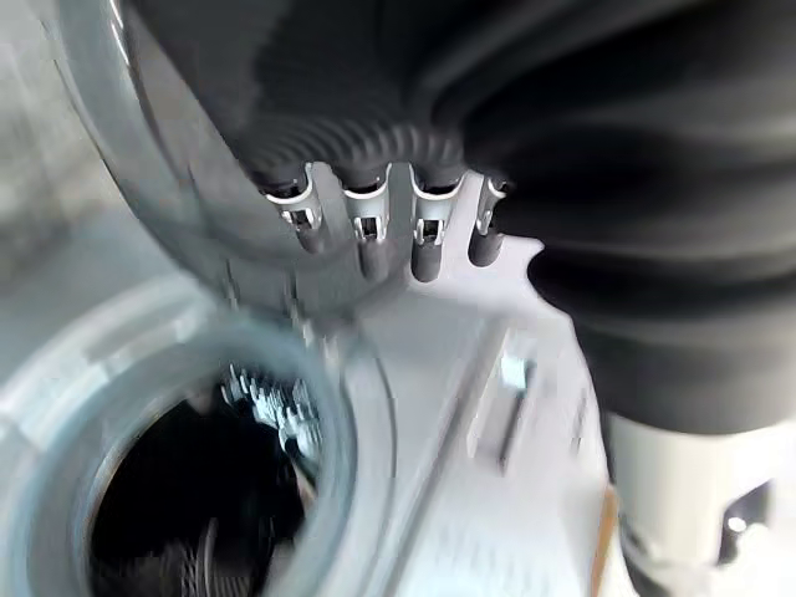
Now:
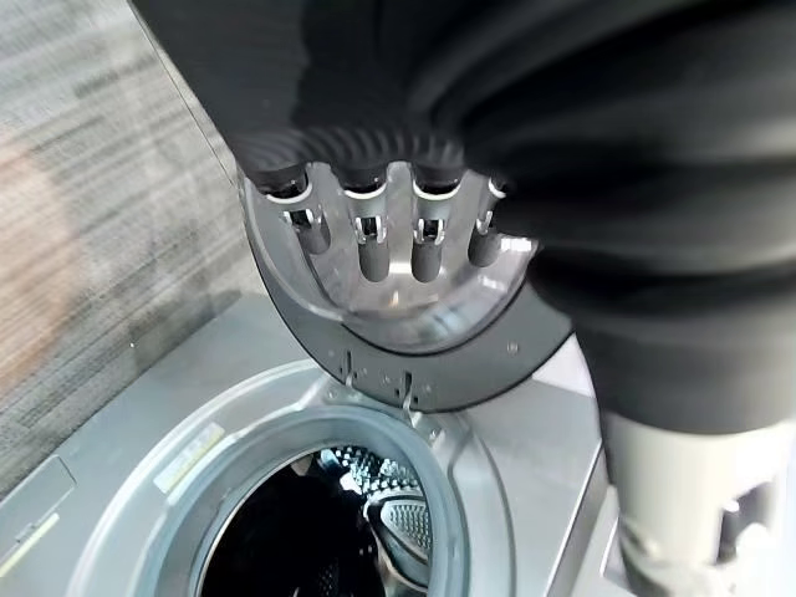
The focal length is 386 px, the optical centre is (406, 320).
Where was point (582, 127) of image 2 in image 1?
on the gripper
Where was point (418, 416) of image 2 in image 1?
[308, 328]
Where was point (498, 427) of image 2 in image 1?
[389, 336]
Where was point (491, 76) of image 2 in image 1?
on the gripper
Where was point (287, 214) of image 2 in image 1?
on the gripper
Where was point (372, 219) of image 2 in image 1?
on the gripper
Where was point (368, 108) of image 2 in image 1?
on the gripper
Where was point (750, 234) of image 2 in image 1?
on the gripper
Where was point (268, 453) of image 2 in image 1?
[148, 381]
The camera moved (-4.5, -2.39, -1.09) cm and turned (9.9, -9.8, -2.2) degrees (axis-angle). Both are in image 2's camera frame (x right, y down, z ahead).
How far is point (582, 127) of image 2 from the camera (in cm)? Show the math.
In image 1: it moves with the camera, so can't triangulate
Estimated depth ≈ 5.2 cm
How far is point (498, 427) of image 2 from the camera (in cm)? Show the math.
In image 1: (389, 336)
Lens distortion: small
With the camera's turn undone = (389, 336) rotated by (-9.9, 9.8, 2.2) degrees = (454, 405)
Shift in x = 454 - 498 = -44 px
Pixels from centre = 454 - 406 = 48 px
Depth = (focal length × move right - pixels from centre × move ahead) / shift = (386 × (-4.5) - 48 × (-1.09)) / (-44) = (-1737 - (-52.32)) / (-44) = -1684.68 / (-44) = 38.3 cm
